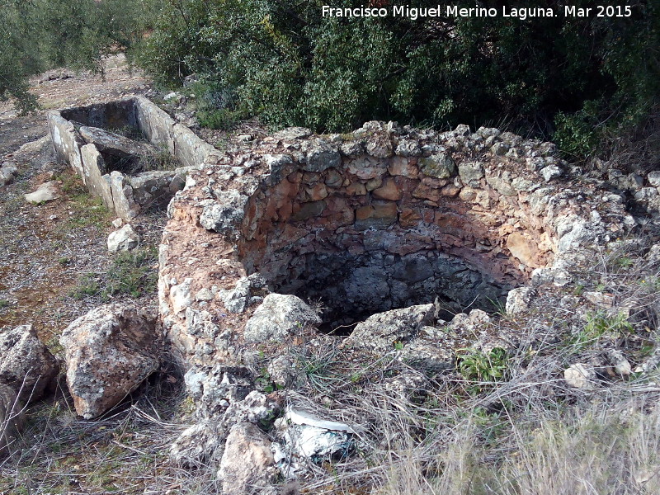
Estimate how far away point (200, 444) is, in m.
2.66
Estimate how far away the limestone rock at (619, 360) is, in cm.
269.3
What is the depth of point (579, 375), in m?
2.62
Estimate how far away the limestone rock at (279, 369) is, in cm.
278.5
